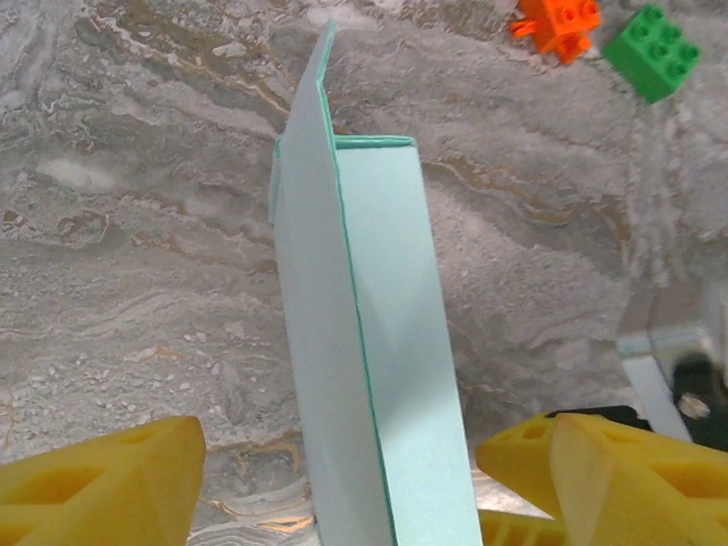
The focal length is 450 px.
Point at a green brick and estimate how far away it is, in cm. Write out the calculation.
Position in the image: (651, 54)
Edges: (627, 27), (681, 83)
Apparent span = sqrt((681 - 627)^2 + (83 - 27)^2) = 78 px
Physical span ≈ 4.7 cm
Distance from the camera = focal length * physical span / apparent span = 450 * 4.7 / 78 = 27.1 cm
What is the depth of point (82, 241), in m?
0.206
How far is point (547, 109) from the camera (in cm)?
26.6
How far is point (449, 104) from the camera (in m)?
0.253
